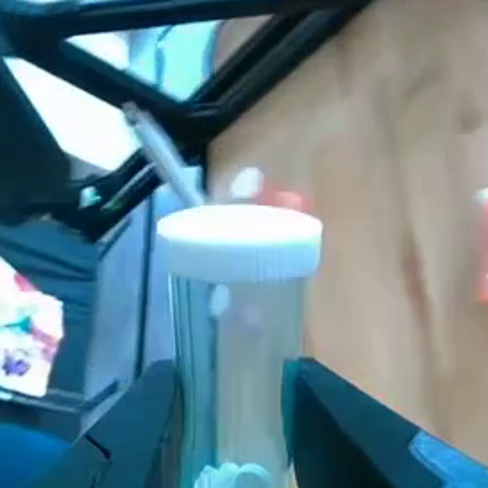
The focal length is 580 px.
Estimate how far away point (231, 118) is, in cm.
62.8
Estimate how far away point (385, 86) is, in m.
0.452
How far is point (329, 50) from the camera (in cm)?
52.5
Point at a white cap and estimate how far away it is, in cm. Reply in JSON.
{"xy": [233, 242], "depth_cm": 8.5}
